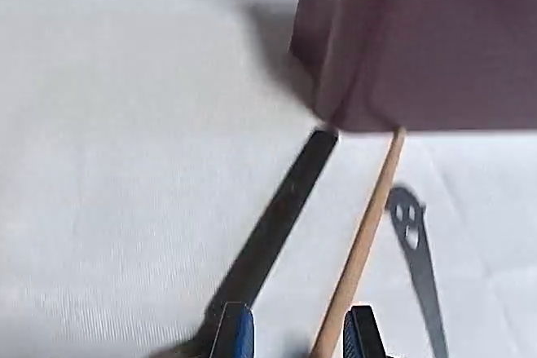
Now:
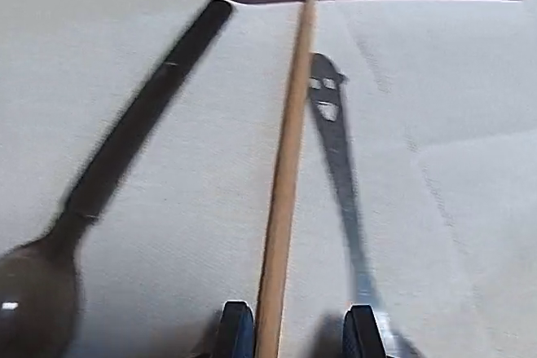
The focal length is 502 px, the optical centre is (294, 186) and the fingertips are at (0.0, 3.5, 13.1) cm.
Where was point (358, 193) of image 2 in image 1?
[440, 313]
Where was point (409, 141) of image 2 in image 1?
[483, 267]
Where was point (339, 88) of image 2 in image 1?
[421, 216]
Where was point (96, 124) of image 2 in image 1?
[219, 237]
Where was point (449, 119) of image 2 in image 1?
[516, 248]
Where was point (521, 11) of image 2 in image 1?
out of view
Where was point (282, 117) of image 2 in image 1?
[359, 228]
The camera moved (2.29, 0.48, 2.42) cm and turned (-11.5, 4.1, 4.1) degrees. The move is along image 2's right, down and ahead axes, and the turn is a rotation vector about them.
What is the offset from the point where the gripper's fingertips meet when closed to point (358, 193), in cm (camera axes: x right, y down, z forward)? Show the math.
In image 1: (440, 313)
Lens distortion: too large to triangulate
Depth by eye ≈ 15.6 cm
Right of the camera = (x - centre x) * depth / focal length = (358 - 294) * 15.6 / 502 = 2.0 cm
Down from the camera = (y - centre y) * depth / focal length = (193 - 186) * 15.6 / 502 = 0.2 cm
From the fingertips = (right, down, depth) - fingertips = (2.0, 0.2, 15.6) - (0.0, 3.5, 13.1) = (2.0, -3.3, 2.5) cm
If I closed now, would that point be between the fingertips? no
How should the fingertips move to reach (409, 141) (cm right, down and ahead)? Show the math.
In image 1: (483, 267)
Lens distortion: too large to triangulate
Depth by eye ≈ 17.1 cm
Right of the camera = (x - centre x) * depth / focal length = (409 - 294) * 17.1 / 502 = 3.9 cm
Down from the camera = (y - centre y) * depth / focal length = (141 - 186) * 17.1 / 502 = -1.5 cm
From the fingertips = (right, down, depth) - fingertips = (3.9, -1.5, 17.1) - (0.0, 3.5, 13.1) = (3.9, -5.0, 4.0) cm
If I closed now, would that point be between the fingertips? no
